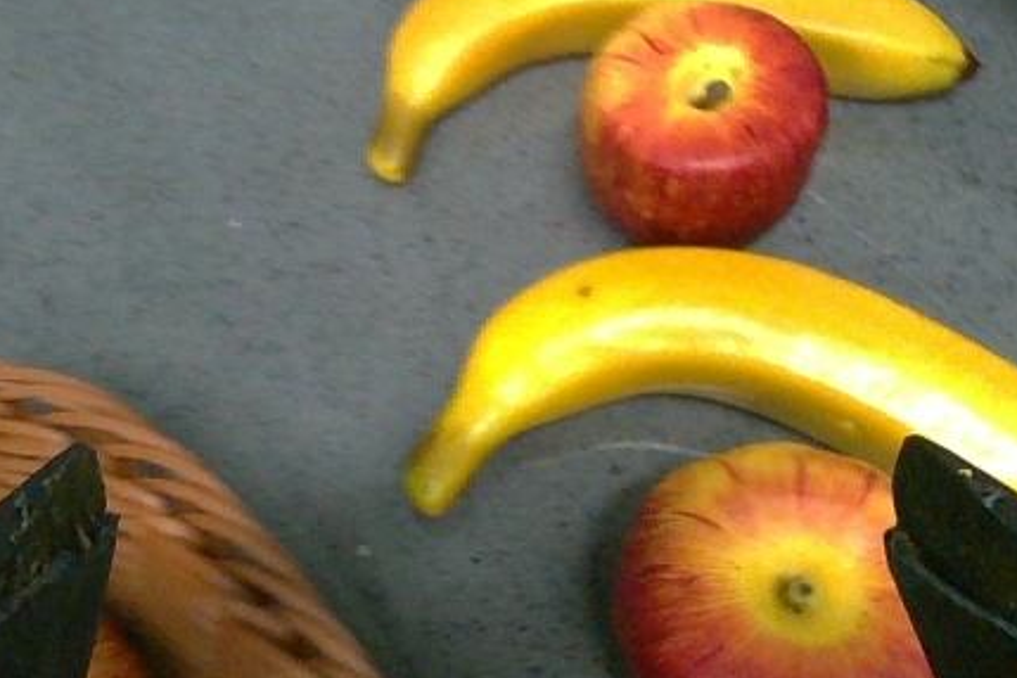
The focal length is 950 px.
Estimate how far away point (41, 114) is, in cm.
35.8
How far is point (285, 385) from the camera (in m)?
0.282
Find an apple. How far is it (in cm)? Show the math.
Location: (707, 98)
Edges: (579, 119), (825, 126)
Size in pixels = √((825 − 579)² + (126 − 119)²) = 246 px
Real size ≈ 6.4 cm
Depth = focal length × real size / size in pixels = 950 × 6.4 / 246 = 24.7 cm
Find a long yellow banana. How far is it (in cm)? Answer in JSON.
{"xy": [764, 335], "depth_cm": 23.7}
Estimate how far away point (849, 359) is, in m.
0.231
